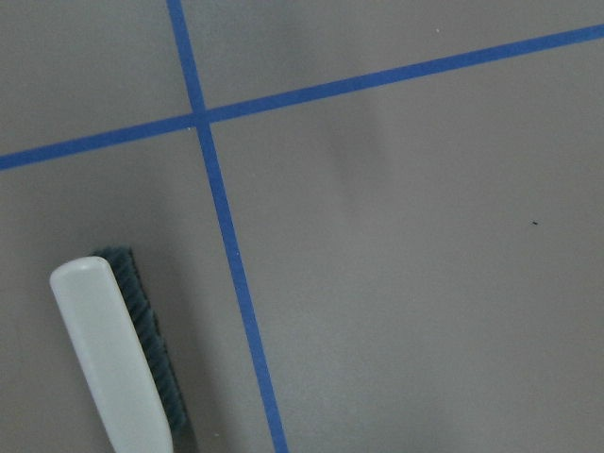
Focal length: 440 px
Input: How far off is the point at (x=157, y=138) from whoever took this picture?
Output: 31.9cm
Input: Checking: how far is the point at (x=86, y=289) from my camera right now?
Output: 26.9cm
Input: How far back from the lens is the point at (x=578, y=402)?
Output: 34.8cm
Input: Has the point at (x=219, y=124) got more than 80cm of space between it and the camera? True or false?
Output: false
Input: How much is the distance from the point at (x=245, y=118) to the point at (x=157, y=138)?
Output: 6.6cm
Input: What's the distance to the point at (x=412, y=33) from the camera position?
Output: 32.5cm
